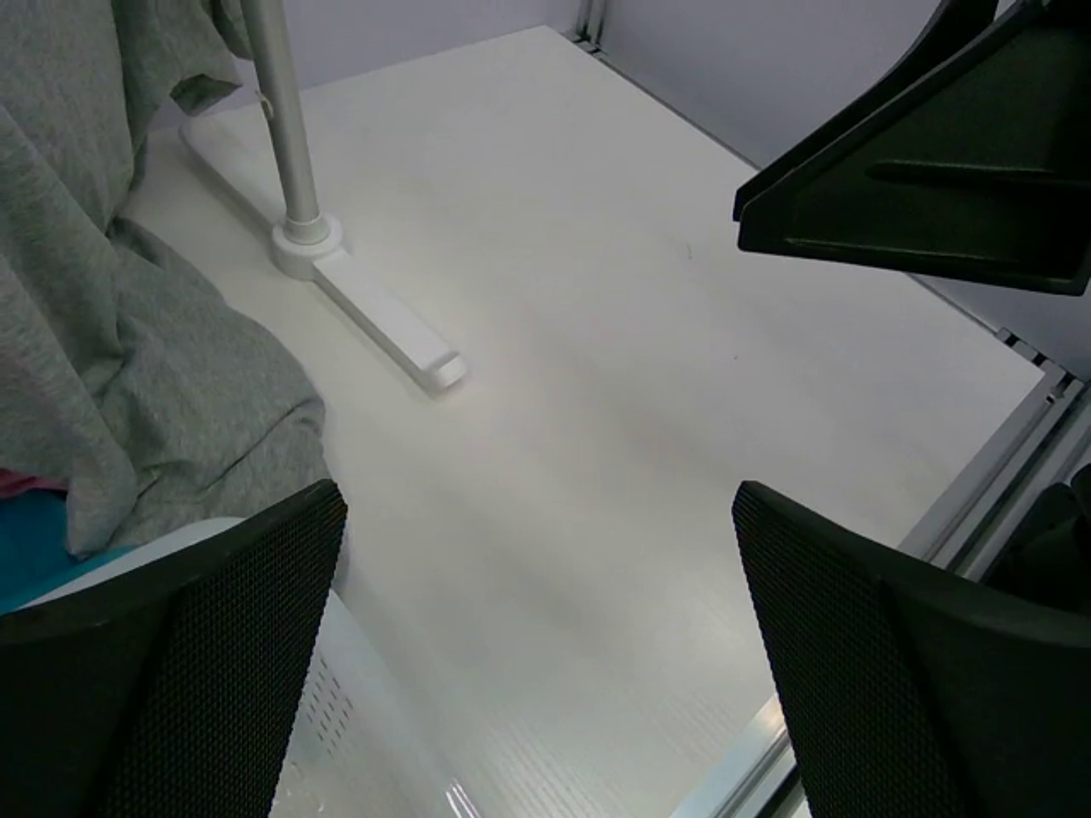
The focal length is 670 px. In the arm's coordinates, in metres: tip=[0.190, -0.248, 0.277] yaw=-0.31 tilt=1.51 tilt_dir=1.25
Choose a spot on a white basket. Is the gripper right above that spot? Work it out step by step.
White basket: pixel (362, 762)
Going straight down, the gripper lands at: (470, 741)
Gap right in the picture ~ -0.050 m
Gap up in the picture ~ -0.021 m
Picture right, in the arm's axes = (cos(yaw), sin(yaw)) = (cos(-0.31), sin(-0.31)) = (0.952, -0.305)
Picture up, in the arm's axes = (-sin(yaw), cos(yaw)) = (0.305, 0.952)
Move = gap right * picture right + gap up * picture up = -0.050 * (0.952, -0.305) + (-0.021) * (0.305, 0.952) = (-0.054, -0.005) m
New position = tip + move = (0.190, -0.248) + (-0.054, -0.005) = (0.136, -0.253) m
Length of the move = sqrt((-0.054)**2 + (-0.005)**2) = 0.054 m
Lined up (within 0.02 m)? 0.054 >= 0.02, so no
